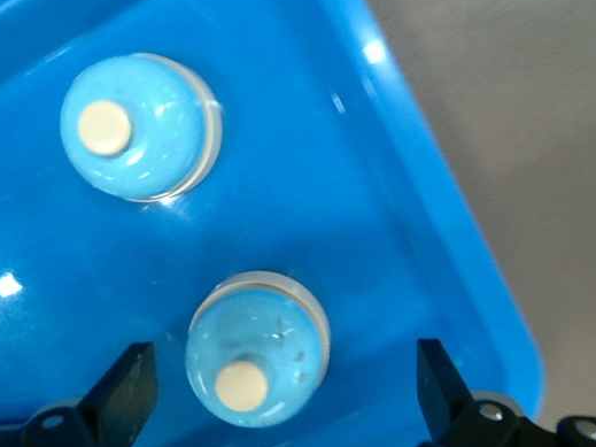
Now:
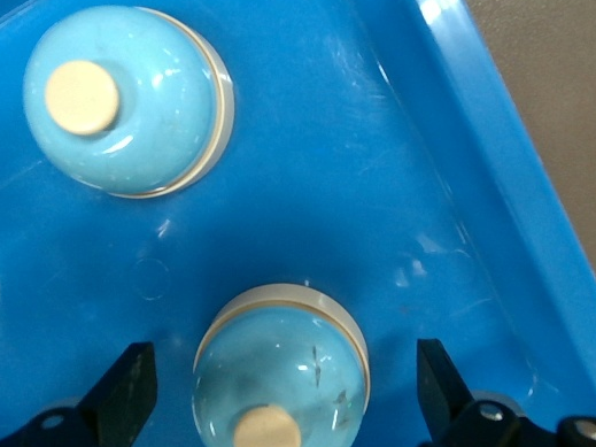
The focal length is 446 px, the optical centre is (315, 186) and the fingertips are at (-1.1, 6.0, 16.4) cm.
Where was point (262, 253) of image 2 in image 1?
[244, 246]
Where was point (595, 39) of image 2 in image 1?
[506, 77]
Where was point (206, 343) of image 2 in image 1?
[197, 316]
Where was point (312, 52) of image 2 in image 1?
[285, 87]
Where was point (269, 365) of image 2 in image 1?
[245, 333]
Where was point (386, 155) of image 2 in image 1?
[342, 169]
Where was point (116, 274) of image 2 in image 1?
[127, 262]
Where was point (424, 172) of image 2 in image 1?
[371, 183]
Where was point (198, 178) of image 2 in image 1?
[193, 185]
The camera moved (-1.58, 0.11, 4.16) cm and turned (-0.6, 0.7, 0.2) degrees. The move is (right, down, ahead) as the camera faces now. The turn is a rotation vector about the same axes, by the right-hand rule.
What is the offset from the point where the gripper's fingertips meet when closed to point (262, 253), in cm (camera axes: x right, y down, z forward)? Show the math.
Match in image 1: (244, 246)
Lens distortion: small
Without the rotation = (244, 246) rotated by (0.6, -0.7, -0.2) degrees = (239, 242)
Parallax in x = 239 − 262 = -23 px
Pixels from centre = 239 − 315 = -76 px
Depth = (focal length × move right − pixels from centre × move ahead) / parallax = (446 × (-1.58) − (-76) × 4.16) / (-23) = (-704.68 − (-316.16)) / (-23) = -388.52 / (-23) = 16.9 cm
Right of the camera = (x − centre x) × depth / focal length = (262 − 315) × 16.9 / 446 = -2.0 cm
Down from the camera = (y − centre y) × depth / focal length = (253 − 186) × 16.9 / 446 = 2.5 cm
From the fingertips = (right, down, depth) − fingertips = (-2.0, 2.5, 16.9) − (-1.1, 6.0, 16.4) = (-0.9, -3.5, 0.5) cm
Is that point where the fingertips would close? no
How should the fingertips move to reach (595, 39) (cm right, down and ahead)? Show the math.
Match in image 1: (506, 77)
Lens distortion: small
Without the rotation = (506, 77) rotated by (0.6, -0.7, -0.2) degrees = (500, 72)
Parallax in x = 500 − 595 = -95 px
Pixels from centre = 500 − 315 = 185 px
Depth = (focal length × move right − pixels from centre × move ahead) / parallax = (446 × (-1.58) − 185 × 4.16) / (-95) = (-704.68 − 769.6) / (-95) = -1474.28 / (-95) = 15.5 cm
Right of the camera = (x − centre x) × depth / focal length = (595 − 315) × 15.5 / 446 = 9.7 cm
Down from the camera = (y − centre y) × depth / focal length = (39 − 186) × 15.5 / 446 = -5.1 cm
From the fingertips = (right, down, depth) − fingertips = (9.7, -5.1, 15.5) − (-1.1, 6.0, 16.4) = (10.8, -11.1, -0.9) cm
Is that point where the fingertips would close? no
